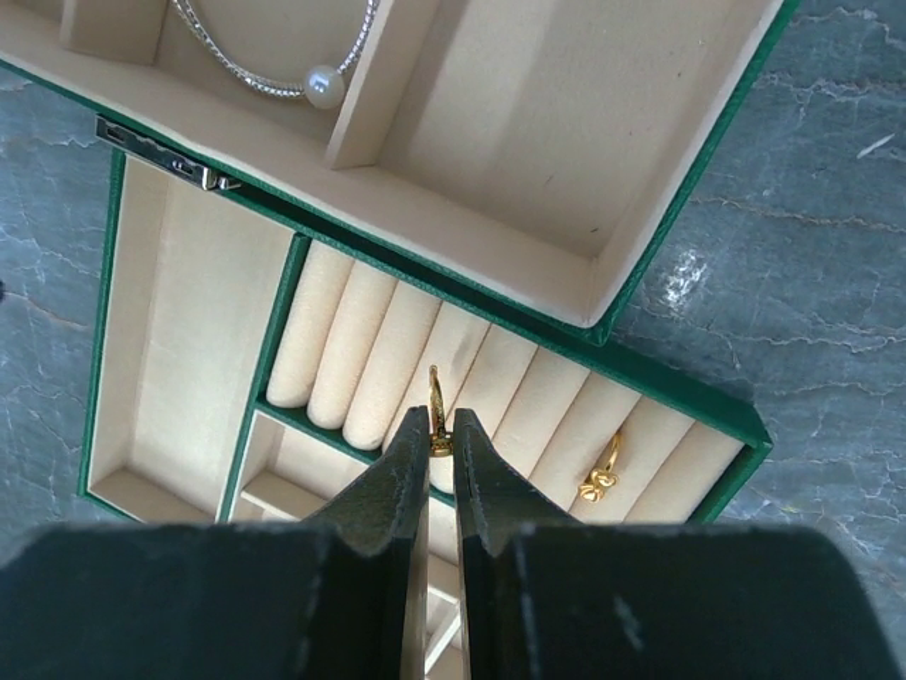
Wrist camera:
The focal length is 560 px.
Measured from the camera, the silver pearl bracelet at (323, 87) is 15.3 cm away.
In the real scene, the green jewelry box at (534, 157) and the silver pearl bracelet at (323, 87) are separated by 6.2 cm, point to point.
